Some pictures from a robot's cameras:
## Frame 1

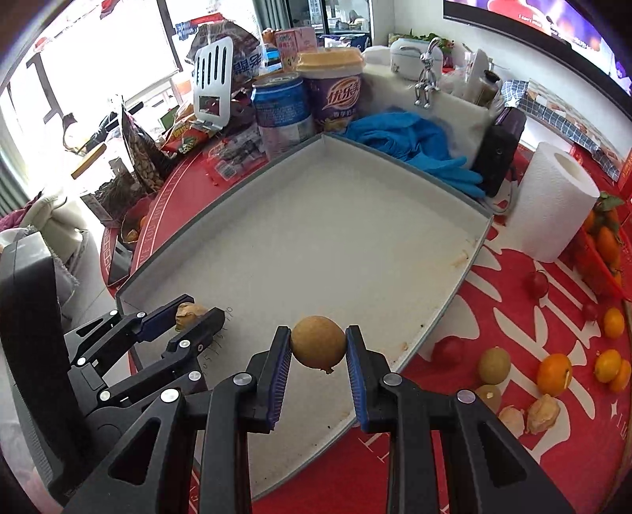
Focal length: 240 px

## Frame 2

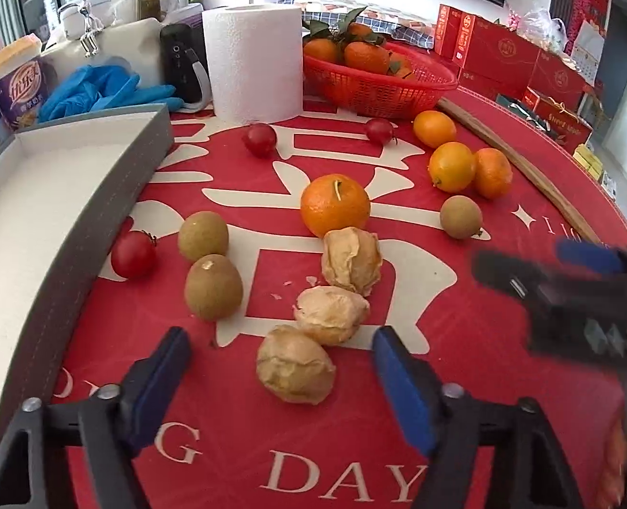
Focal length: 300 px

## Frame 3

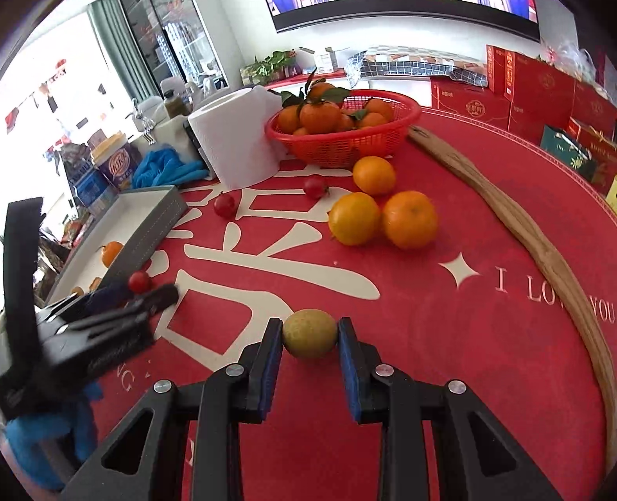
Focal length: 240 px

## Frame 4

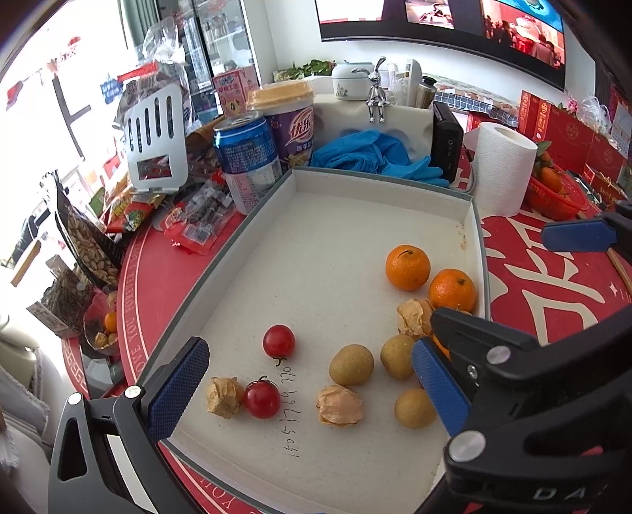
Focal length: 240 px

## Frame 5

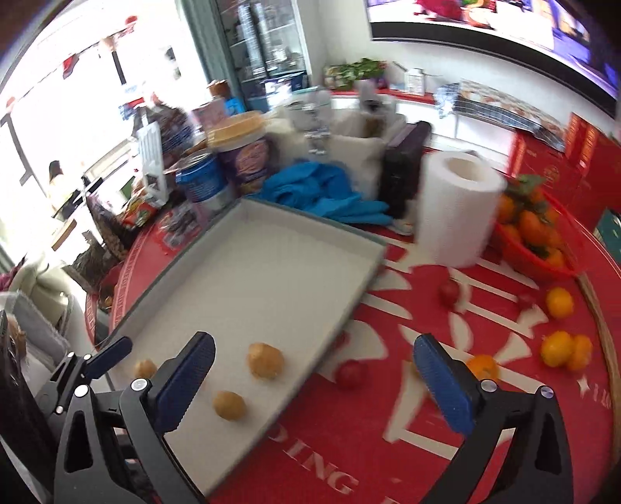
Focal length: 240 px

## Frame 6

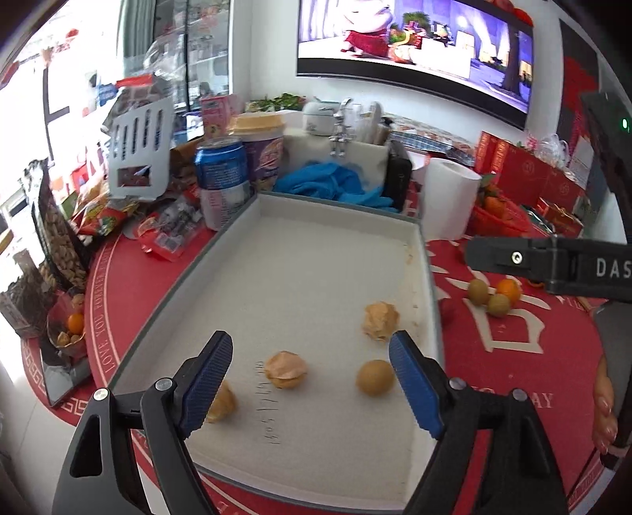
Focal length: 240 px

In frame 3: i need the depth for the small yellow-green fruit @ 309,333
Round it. The range from the camera to the small yellow-green fruit @ 309,333 is 10 cm.
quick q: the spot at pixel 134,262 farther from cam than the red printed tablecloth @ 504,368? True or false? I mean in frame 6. True
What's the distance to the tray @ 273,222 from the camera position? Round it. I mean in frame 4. The distance from the camera to the tray @ 273,222 is 25 cm.
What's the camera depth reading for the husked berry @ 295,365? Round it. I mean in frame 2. By my estimate, the husked berry @ 295,365 is 9 cm from the camera.
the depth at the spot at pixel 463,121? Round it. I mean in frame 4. The camera sees the spot at pixel 463,121 at a depth of 108 cm.
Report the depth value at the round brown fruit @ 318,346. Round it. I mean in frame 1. The depth of the round brown fruit @ 318,346 is 10 cm.
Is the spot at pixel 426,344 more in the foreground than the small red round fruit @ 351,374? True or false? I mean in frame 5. True
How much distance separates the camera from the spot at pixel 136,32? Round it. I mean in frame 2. Measured from the camera, the spot at pixel 136,32 is 17 cm away.
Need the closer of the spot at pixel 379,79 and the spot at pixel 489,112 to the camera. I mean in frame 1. Between the spot at pixel 379,79 and the spot at pixel 489,112, the one that comes first in depth is the spot at pixel 489,112.
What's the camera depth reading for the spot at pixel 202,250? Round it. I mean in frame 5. The spot at pixel 202,250 has a depth from the camera of 29 cm.
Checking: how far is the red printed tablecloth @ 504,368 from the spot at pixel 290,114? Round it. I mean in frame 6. In the real scene, the red printed tablecloth @ 504,368 and the spot at pixel 290,114 are separated by 43 cm, point to point.
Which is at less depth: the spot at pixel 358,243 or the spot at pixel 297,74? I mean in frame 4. Of the spot at pixel 358,243 and the spot at pixel 297,74, the lower depth value goes to the spot at pixel 358,243.
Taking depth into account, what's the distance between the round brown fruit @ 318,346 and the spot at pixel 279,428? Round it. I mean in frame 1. The spot at pixel 279,428 lies at a distance from the round brown fruit @ 318,346 of about 8 cm.
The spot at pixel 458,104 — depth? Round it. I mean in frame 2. Relative to the camera, the spot at pixel 458,104 sits at a depth of 31 cm.
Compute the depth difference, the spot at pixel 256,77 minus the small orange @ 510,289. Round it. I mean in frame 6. Along the depth axis, the spot at pixel 256,77 lies beyond the small orange @ 510,289 by 135 cm.
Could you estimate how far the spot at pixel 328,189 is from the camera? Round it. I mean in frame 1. The camera's distance to the spot at pixel 328,189 comes out to 25 cm.
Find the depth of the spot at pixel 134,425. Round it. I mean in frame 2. The spot at pixel 134,425 lies at roughly 6 cm from the camera.
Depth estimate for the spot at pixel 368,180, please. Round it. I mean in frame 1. Relative to the camera, the spot at pixel 368,180 sits at a depth of 25 cm.
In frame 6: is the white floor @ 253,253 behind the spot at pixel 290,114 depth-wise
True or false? False
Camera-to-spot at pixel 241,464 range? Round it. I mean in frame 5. Looking through the camera, the spot at pixel 241,464 is about 13 cm away.
